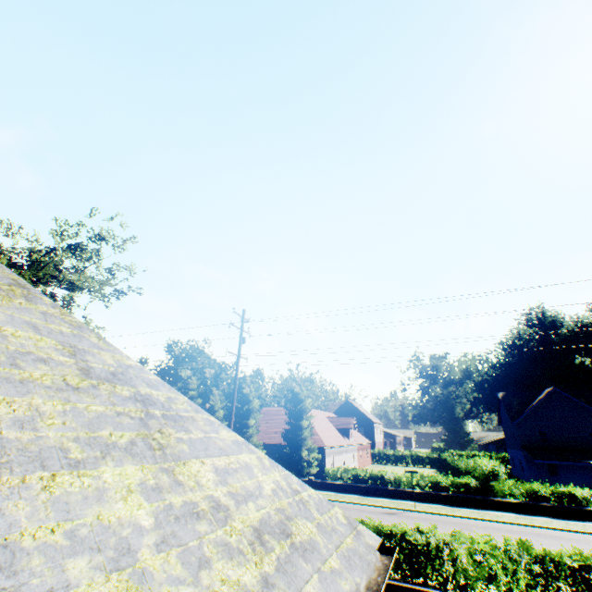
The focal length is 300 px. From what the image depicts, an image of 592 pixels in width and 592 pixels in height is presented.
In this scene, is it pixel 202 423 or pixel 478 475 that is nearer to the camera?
pixel 202 423

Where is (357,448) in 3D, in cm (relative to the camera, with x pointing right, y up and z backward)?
(922, -2281, -4438)

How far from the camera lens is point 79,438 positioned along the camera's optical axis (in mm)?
2254

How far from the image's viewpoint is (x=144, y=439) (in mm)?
2744

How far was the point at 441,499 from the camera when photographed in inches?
911

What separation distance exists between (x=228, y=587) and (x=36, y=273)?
25.3 m

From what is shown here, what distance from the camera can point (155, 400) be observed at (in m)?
3.48

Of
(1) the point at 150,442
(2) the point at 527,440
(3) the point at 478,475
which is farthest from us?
(2) the point at 527,440

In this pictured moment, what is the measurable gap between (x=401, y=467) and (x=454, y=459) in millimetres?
12648

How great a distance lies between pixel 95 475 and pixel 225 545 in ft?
3.66

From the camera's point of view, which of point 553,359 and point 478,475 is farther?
point 553,359

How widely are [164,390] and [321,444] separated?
105 ft

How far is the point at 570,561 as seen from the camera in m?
8.84

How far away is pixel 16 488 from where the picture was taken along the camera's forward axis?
1666 mm

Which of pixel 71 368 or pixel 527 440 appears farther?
pixel 527 440

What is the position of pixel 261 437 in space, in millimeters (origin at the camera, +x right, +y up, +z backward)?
(-4135, -16924, -35281)

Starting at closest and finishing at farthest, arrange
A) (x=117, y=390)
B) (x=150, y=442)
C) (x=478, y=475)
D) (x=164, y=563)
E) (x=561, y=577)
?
(x=164, y=563)
(x=150, y=442)
(x=117, y=390)
(x=561, y=577)
(x=478, y=475)

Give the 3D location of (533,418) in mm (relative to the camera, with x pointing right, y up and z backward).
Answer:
(30610, -15812, -38188)

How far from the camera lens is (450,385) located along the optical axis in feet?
258

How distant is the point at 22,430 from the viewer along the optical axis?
78.8 inches

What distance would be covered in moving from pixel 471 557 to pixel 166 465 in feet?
39.4

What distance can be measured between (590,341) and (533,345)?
8282mm

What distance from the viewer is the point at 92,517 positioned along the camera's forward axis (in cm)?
181
